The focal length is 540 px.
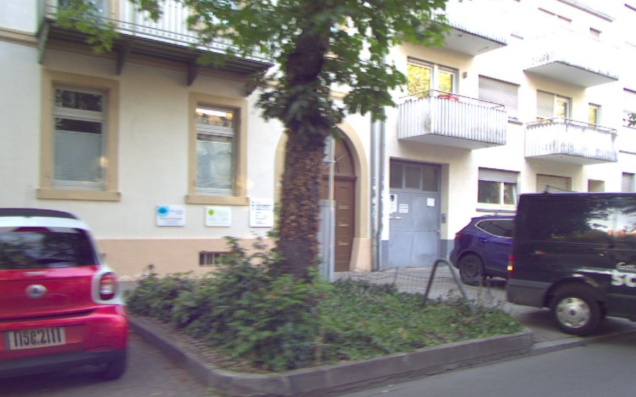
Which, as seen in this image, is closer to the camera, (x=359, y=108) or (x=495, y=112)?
(x=359, y=108)

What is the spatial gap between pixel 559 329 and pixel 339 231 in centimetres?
701

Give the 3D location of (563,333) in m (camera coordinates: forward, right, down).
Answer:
(7.55, 3.44, 1.82)

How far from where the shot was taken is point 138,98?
35.1 ft

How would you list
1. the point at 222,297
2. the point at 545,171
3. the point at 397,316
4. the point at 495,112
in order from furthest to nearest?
1. the point at 545,171
2. the point at 495,112
3. the point at 397,316
4. the point at 222,297

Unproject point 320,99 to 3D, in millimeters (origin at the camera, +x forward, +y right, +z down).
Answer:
(5597, 23, -987)

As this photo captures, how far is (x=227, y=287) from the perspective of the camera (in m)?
5.69

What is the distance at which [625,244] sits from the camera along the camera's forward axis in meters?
7.33

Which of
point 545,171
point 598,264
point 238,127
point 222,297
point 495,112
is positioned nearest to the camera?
point 222,297

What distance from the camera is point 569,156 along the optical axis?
1889 cm

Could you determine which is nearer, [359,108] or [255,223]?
[359,108]

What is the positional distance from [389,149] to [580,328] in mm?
7814

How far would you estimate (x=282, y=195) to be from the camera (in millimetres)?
5932

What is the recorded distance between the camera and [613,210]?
24.5ft

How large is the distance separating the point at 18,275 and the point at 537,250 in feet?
22.1

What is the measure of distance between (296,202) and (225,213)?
6.15m

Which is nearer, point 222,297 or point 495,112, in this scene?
point 222,297

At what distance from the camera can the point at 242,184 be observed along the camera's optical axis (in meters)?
12.0

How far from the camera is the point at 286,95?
5827mm

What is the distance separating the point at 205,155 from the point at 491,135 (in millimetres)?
7944

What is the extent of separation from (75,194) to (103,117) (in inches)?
62.5

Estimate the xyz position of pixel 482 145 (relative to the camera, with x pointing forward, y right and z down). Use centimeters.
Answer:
(1697, 510, -158)

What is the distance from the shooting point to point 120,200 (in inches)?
411
